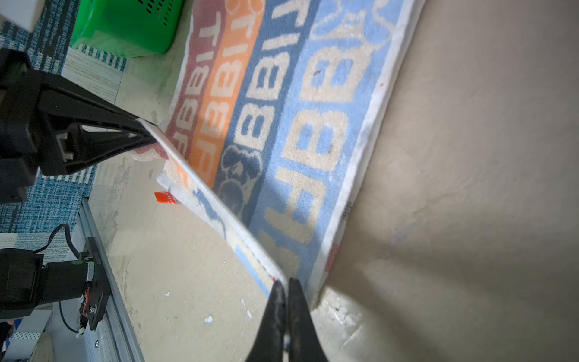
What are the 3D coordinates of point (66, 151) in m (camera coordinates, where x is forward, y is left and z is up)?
(0.171, 0.185, 0.021)

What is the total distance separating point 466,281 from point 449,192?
35 millimetres

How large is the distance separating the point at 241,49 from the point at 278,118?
0.305 feet

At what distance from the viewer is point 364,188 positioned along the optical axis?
0.113 metres

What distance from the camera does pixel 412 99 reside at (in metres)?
0.104

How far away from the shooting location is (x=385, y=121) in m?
0.110

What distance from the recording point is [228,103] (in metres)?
0.193

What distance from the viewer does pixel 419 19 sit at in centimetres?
10.7

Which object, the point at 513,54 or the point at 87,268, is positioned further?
the point at 87,268

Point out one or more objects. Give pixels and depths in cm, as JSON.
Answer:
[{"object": "orange tag", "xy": [165, 198], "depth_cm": 24.0}]

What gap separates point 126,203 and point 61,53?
0.456m

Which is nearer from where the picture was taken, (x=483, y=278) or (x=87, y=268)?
(x=483, y=278)

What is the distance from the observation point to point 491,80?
0.088 meters

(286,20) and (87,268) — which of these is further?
(87,268)

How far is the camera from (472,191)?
86 millimetres

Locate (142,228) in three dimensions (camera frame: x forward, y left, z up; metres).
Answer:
(0.295, 0.208, -0.067)

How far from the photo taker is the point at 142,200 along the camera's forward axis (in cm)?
31.2

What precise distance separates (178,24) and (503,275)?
0.457 m
